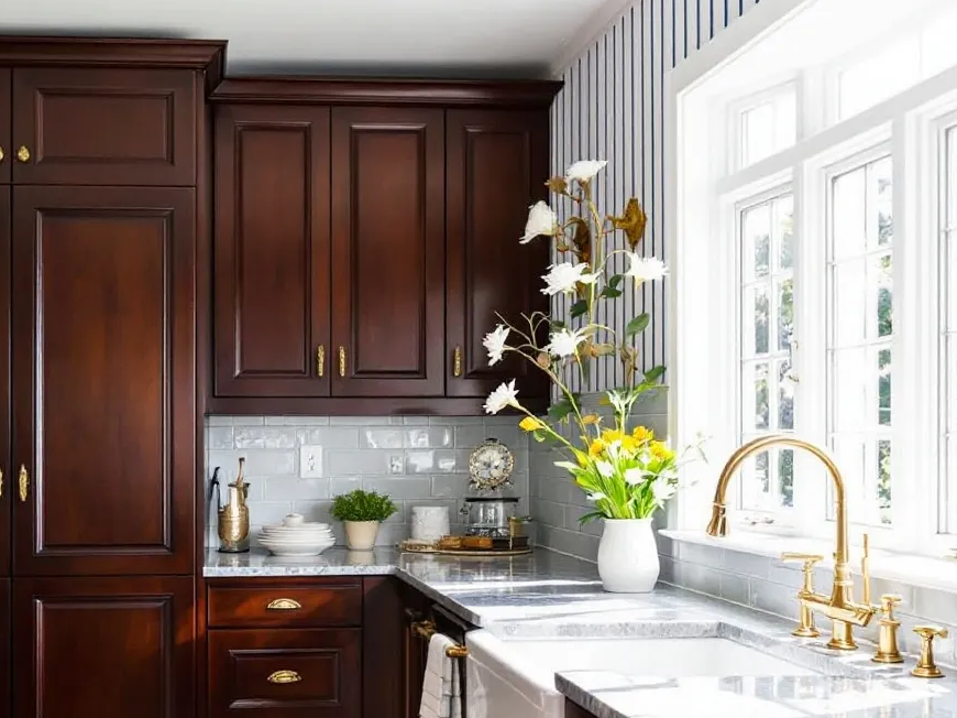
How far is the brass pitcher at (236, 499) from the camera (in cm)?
418.4
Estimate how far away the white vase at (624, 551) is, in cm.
305.7
